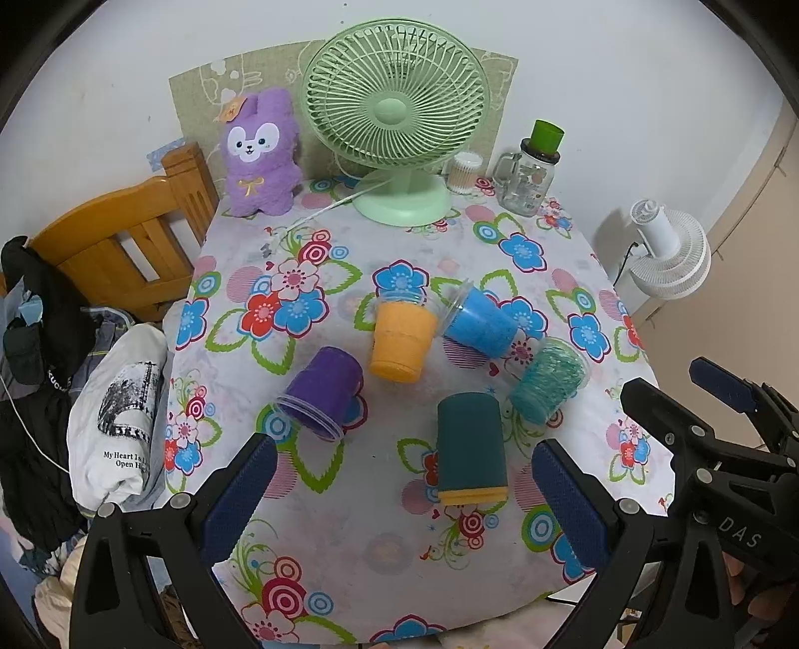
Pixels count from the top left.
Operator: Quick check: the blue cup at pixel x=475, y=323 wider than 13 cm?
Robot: nope
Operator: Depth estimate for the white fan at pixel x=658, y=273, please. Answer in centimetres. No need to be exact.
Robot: 59 cm
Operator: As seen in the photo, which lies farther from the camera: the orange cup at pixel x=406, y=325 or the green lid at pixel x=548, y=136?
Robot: the green lid
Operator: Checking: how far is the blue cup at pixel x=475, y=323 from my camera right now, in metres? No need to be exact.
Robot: 0.32 m
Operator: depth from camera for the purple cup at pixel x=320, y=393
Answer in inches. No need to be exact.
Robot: 11 in
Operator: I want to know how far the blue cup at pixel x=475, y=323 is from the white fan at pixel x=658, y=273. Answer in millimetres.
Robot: 684 mm
